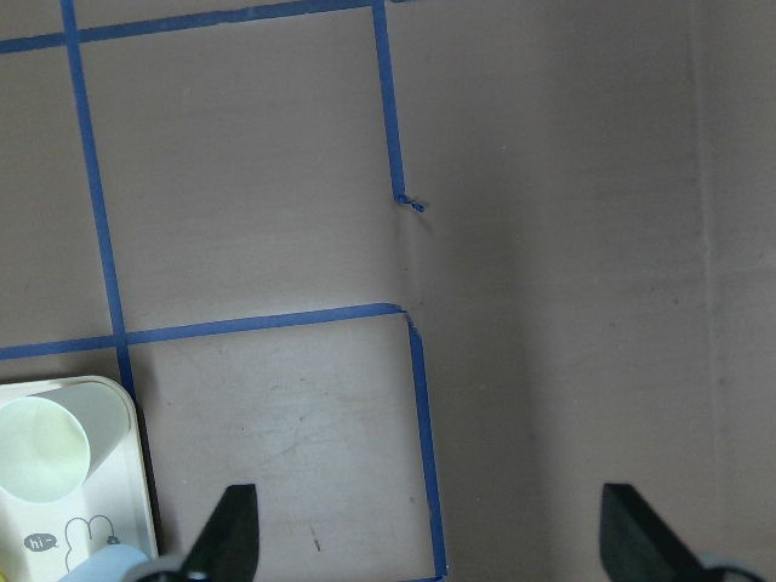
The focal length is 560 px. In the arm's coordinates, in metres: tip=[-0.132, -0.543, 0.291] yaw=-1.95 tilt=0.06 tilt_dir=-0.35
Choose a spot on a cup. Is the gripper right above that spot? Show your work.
Cup: pixel (57, 433)
Where the gripper would land: (410, 345)
Error right in the picture ≈ -0.293 m
Error up in the picture ≈ -0.069 m
Picture right, in the arm's axes = (cos(yaw), sin(yaw)) = (cos(-1.95), sin(-1.95)) = (-0.370, -0.929)
Picture up, in the arm's axes = (-sin(yaw), cos(yaw)) = (0.929, -0.370)
Move = error right × picture right + error up × picture up = -0.293 × (-0.370, -0.929) + (-0.069) × (0.929, -0.370) = (0.044, 0.298) m
New position = tip + move = (-0.132, -0.543) + (0.044, 0.298) = (-0.088, -0.245) m
Distance to move = √(0.044² + 0.298²) = 0.301 m
Lined up (within 0.02 m)? 0.301 ≥ 0.02, so no
